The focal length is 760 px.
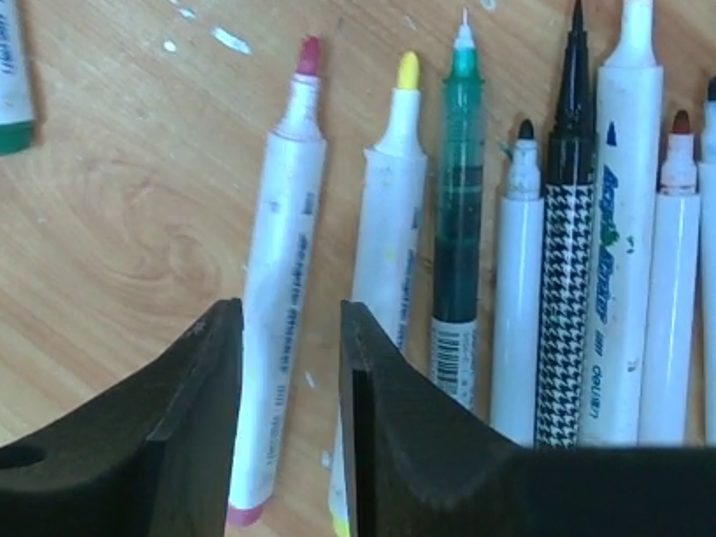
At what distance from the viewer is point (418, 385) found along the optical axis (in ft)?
0.34

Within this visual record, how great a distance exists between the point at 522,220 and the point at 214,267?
0.07 m

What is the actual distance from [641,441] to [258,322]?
8.8 cm

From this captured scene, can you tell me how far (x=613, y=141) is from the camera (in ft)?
0.50

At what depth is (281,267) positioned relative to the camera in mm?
164

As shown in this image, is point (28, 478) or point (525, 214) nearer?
point (28, 478)

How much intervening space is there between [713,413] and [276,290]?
0.10 meters

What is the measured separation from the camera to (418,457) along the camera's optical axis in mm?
77

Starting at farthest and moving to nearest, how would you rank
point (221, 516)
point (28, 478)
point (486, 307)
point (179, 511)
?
point (486, 307)
point (221, 516)
point (179, 511)
point (28, 478)

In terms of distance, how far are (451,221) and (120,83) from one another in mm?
78

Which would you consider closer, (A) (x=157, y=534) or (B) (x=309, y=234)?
(A) (x=157, y=534)

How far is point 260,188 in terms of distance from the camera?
0.16 m

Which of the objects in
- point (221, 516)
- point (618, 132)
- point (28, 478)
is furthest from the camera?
point (618, 132)

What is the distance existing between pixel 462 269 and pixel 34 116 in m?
0.10

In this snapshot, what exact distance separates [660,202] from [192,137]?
0.329 feet

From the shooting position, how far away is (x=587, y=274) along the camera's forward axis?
6.36 inches

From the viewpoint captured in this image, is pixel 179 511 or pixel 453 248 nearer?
pixel 179 511

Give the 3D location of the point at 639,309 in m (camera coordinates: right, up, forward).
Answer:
(0.059, -0.008, 0.161)

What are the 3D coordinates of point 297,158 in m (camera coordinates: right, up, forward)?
(-0.013, 0.023, 0.156)

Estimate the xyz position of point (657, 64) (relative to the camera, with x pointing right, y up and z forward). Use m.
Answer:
(0.059, 0.041, 0.150)

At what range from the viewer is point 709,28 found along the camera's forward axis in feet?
0.51

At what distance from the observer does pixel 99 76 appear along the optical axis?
6.28 inches

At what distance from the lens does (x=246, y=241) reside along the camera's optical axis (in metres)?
0.17
